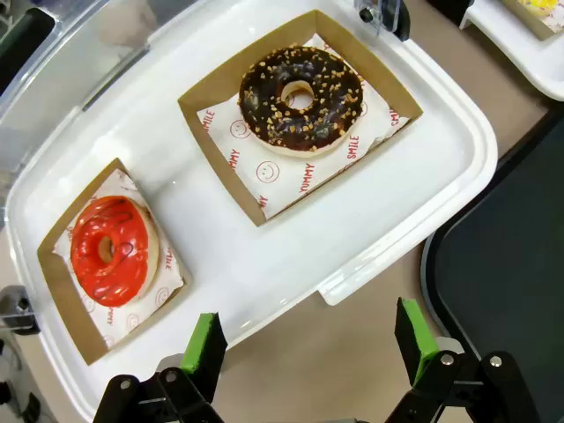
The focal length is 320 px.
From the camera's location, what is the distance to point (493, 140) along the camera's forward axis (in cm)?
20.2

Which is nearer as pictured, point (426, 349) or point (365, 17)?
point (426, 349)

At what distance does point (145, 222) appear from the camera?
0.24 meters

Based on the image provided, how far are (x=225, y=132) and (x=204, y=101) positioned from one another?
0.03 m

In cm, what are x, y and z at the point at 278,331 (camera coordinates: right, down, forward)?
(-0.2, 9.1, 24.0)

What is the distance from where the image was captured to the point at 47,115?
25.6cm

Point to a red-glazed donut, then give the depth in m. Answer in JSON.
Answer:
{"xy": [113, 249], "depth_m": 0.247}

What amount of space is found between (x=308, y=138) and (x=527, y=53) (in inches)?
9.23

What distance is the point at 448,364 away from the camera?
0.280 ft

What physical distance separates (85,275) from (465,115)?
1.105 ft

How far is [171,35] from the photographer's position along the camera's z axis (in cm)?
28.0

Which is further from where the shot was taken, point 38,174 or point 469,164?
point 38,174

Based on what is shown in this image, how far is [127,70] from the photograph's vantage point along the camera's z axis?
11.23 inches

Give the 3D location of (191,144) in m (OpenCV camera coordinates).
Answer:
(-0.079, -0.064, 0.269)

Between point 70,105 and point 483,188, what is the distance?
0.39 m

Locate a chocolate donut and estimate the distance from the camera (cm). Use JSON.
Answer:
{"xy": [301, 97], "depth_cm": 24.3}

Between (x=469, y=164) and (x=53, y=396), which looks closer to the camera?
(x=469, y=164)

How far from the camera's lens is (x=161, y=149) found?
275mm

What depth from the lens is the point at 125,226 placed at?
0.763 ft
